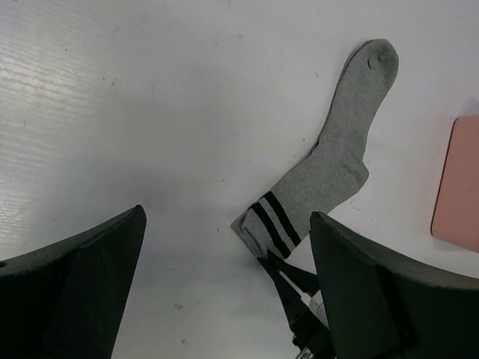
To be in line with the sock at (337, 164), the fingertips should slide 129 mm right.
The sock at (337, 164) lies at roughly 370 mm from the camera.
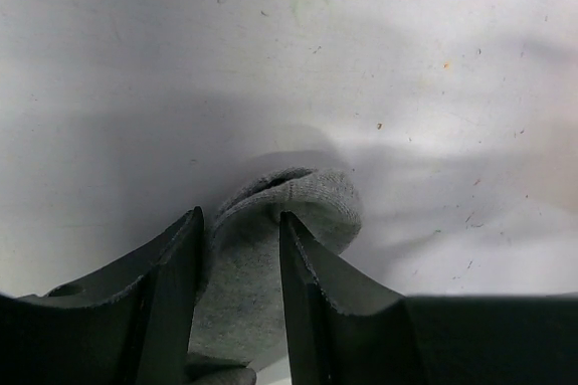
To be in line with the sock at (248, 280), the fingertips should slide 3 mm right.
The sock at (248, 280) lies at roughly 180 mm from the camera.
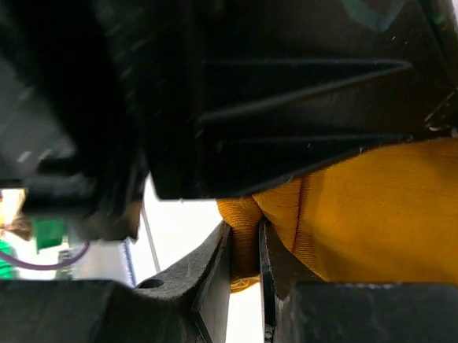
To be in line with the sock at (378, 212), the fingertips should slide 47 mm right.
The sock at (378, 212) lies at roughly 108 mm from the camera.
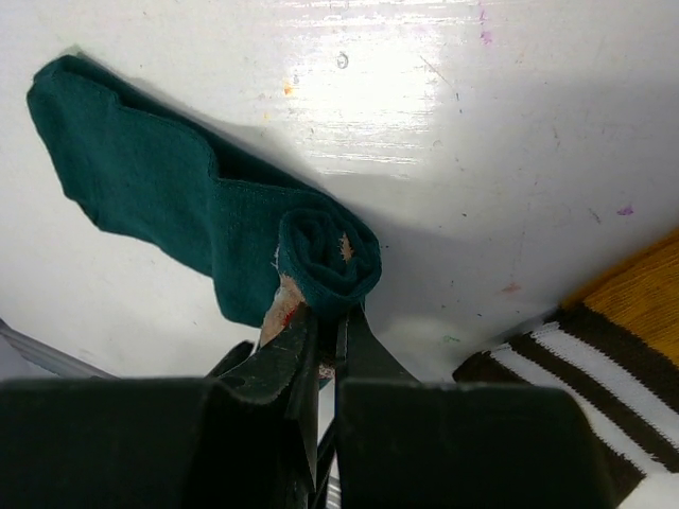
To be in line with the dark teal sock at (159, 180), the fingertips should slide 71 mm left.
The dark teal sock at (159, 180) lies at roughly 168 mm from the camera.
